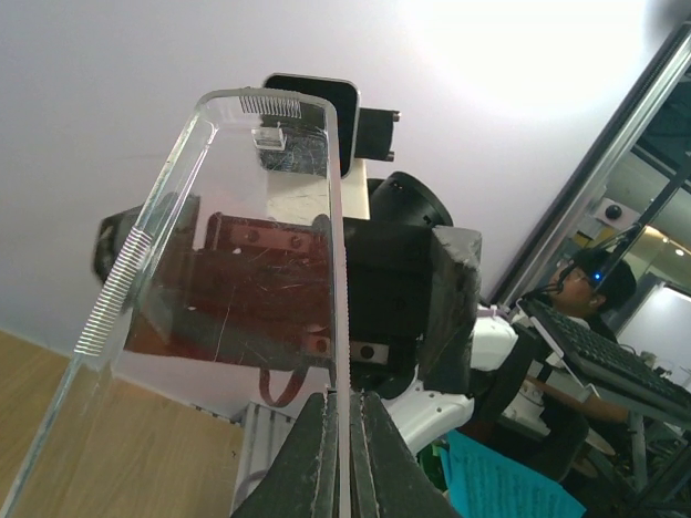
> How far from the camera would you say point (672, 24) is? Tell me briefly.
Point (672, 24) has a depth from the camera of 637 millimetres.
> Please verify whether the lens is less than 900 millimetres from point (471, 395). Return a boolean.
True
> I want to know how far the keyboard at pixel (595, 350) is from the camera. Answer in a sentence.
The z-distance from the camera to the keyboard at pixel (595, 350) is 657 millimetres.
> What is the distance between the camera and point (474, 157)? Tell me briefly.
The distance from the camera to point (474, 157) is 662 millimetres.
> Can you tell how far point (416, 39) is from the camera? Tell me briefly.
Point (416, 39) appears at a camera distance of 598 millimetres.
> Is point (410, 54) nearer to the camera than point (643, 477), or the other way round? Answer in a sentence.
Of point (643, 477) and point (410, 54), the one in front from the camera's view is point (410, 54).
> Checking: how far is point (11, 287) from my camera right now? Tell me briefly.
Point (11, 287) lies at roughly 623 millimetres from the camera.
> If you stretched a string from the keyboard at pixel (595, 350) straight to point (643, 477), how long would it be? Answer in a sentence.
Measured point to point, the keyboard at pixel (595, 350) and point (643, 477) are 3436 millimetres apart.
